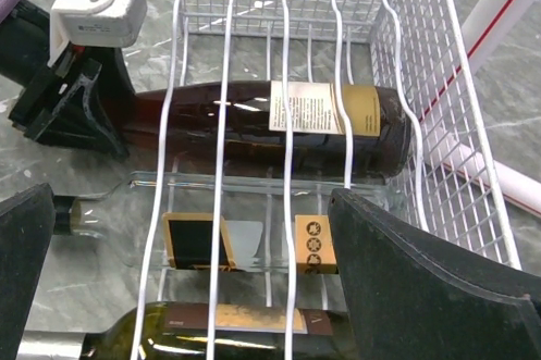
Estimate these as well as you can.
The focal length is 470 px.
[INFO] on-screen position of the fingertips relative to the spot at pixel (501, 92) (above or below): Below.
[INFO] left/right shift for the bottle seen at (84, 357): 7.0 cm to the left.
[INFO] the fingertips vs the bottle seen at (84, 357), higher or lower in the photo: Higher.
